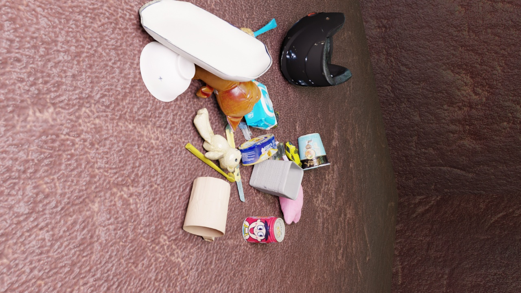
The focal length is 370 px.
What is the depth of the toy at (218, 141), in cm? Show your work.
Edge pixels: (194, 118), (234, 169)
Real span: about 14.6 cm
Apparent span = sqrt((234 - 194)^2 + (169 - 118)^2) = 65 px
Distance from the camera = focal length * real span / apparent span = 370 * 14.6 / 65 = 83.1 cm
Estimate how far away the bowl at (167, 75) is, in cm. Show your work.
Edge pixels: (140, 55), (189, 85)
Real span: about 11.1 cm
Apparent span = sqrt((189 - 140)^2 + (85 - 55)^2) = 57 px
Distance from the camera = focal length * real span / apparent span = 370 * 11.1 / 57 = 72.1 cm
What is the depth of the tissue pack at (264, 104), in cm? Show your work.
Edge pixels: (260, 82), (260, 129)
Real span: about 12.4 cm
Apparent span = 129 - 82 = 47 px
Distance from the camera = focal length * real span / apparent span = 370 * 12.4 / 47 = 97.6 cm
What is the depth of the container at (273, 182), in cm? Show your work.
Edge pixels: (252, 170), (301, 182)
Real span: about 13.6 cm
Apparent span = sqrt((301 - 252)^2 + (182 - 170)^2) = 50 px
Distance from the camera = focal length * real span / apparent span = 370 * 13.6 / 50 = 100.6 cm
